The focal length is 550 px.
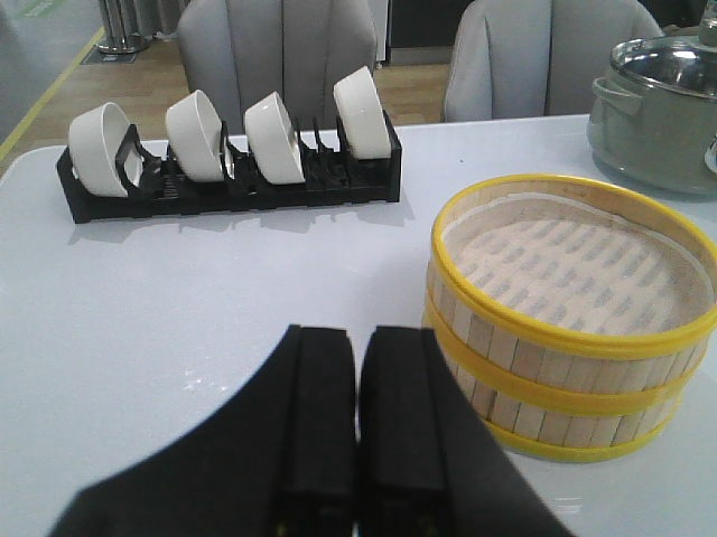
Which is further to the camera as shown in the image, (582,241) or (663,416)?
(582,241)

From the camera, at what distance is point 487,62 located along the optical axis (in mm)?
1009

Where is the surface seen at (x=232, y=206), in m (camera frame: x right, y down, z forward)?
(-0.158, -0.046, 0.683)

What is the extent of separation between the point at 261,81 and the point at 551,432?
4.111 feet

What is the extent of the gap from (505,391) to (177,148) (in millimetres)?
462

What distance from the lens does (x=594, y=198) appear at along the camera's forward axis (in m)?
0.506

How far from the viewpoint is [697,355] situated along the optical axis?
0.374 metres

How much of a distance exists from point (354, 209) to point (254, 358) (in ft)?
0.867

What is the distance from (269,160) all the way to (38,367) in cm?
32.0

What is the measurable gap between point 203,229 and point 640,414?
1.597 feet

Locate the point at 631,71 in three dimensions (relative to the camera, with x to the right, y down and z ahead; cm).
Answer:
(34.1, -21.7, 69.5)

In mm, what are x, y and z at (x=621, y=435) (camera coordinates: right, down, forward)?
(190, 140, 403)

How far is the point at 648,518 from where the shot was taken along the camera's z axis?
0.381 meters

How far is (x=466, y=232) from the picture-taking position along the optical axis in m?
0.474

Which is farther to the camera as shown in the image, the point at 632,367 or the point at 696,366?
the point at 696,366

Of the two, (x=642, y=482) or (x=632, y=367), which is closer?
(x=632, y=367)

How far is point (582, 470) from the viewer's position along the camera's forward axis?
0.410 m

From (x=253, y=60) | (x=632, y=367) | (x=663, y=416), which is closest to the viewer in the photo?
(x=632, y=367)

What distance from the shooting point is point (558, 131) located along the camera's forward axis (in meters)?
0.882

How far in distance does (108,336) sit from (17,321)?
95 millimetres

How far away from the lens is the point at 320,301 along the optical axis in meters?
0.558

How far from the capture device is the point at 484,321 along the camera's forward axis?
38.1 centimetres

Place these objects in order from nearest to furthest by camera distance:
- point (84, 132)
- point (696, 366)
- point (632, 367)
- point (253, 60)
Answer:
point (632, 367) → point (696, 366) → point (84, 132) → point (253, 60)
